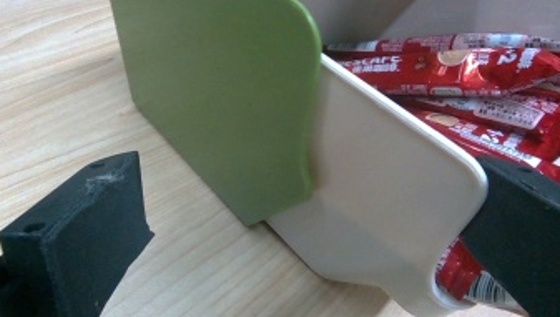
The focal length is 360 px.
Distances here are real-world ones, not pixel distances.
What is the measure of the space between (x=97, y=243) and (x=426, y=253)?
8.4 cm

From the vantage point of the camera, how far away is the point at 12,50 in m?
0.261

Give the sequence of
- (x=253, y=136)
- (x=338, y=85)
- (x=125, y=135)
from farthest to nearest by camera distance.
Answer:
(x=125, y=135) > (x=253, y=136) > (x=338, y=85)

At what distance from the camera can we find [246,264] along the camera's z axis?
182 millimetres

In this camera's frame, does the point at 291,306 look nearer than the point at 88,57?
Yes

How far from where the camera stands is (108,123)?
0.229 metres

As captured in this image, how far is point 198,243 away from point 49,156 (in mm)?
106

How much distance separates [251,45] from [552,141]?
0.125 metres

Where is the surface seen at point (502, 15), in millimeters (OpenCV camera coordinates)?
(108, -69, 177)

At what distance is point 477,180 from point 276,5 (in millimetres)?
67

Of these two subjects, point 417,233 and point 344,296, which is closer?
point 417,233

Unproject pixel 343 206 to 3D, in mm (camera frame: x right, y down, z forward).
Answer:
(21, 16, 122)

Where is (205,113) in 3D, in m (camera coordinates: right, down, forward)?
(-0.034, -0.021, 0.164)

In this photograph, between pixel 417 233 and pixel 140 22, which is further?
pixel 140 22

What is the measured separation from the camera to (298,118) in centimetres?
11.6

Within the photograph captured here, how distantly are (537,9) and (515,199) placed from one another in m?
0.141

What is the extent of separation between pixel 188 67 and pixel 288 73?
2.49 inches

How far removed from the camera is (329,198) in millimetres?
131

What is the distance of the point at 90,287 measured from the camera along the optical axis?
0.223 ft

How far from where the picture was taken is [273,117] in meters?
0.125

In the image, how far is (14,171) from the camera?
7.78 inches

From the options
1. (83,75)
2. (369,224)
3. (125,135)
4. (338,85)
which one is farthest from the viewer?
(83,75)

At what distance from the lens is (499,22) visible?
0.180 meters
